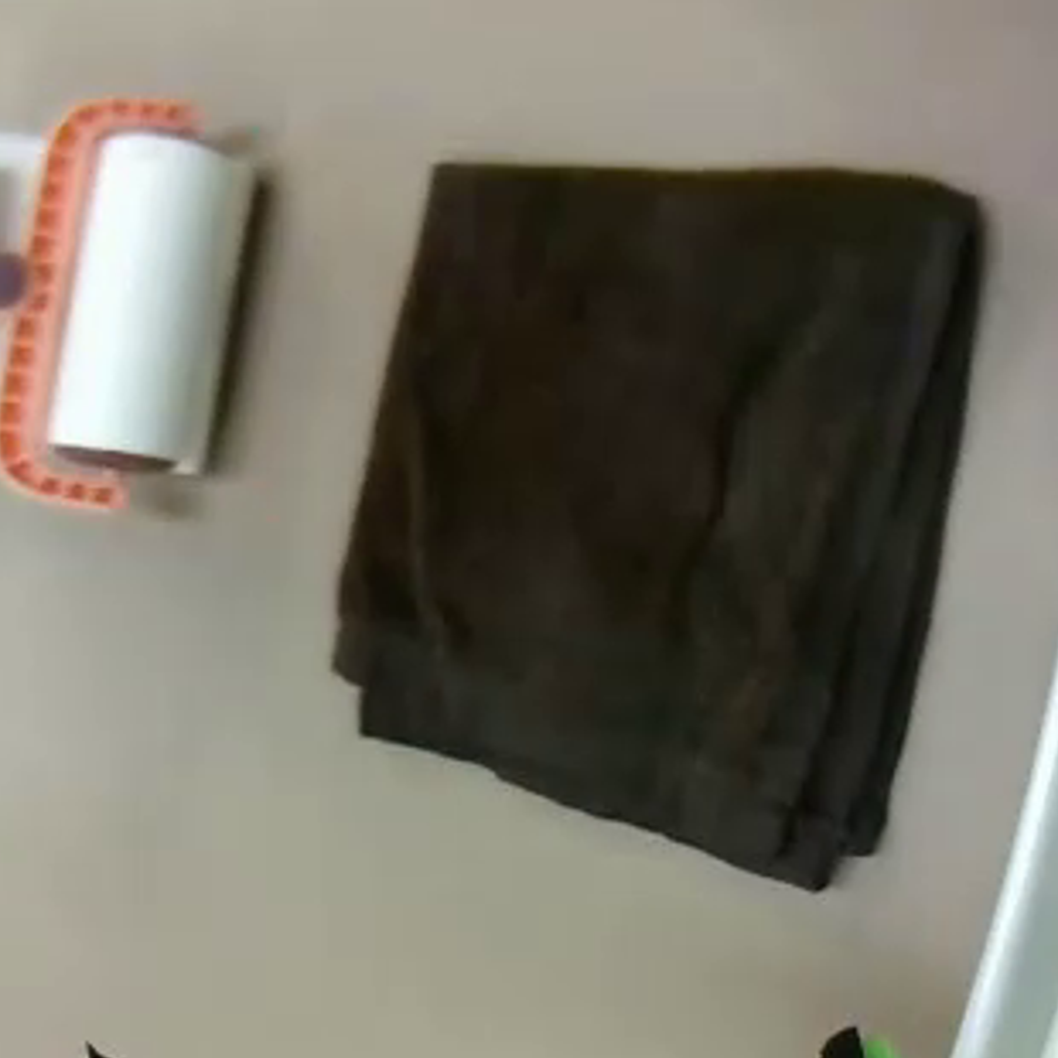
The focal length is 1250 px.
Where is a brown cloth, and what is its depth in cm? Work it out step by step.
Position in the image: (639, 581)
Endpoints: (589, 811), (728, 170)
Size in the image = sqrt((728 - 589)^2 + (811 - 170)^2) = 656 px
Physical size ≈ 16.8 cm
Depth = focal length * physical size / size in the image = 1250 * 16.8 / 656 = 32.0 cm
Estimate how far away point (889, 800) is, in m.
0.270
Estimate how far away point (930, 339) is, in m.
0.255
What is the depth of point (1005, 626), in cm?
25.4
